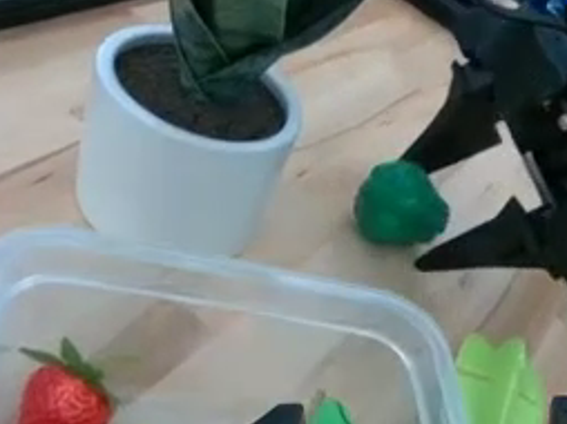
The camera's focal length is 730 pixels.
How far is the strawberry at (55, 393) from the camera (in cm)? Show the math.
Physical size ≈ 2.9 cm
Edge pixels: (19, 406), (102, 378)
Size in pixels = √((102 − 19)² + (406 − 378)²) = 88 px
Depth = focal length × physical size / size in pixels = 730 × 2.9 / 88 = 24.1 cm
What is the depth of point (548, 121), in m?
0.356
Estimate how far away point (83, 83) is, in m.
0.412
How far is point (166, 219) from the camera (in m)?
0.327
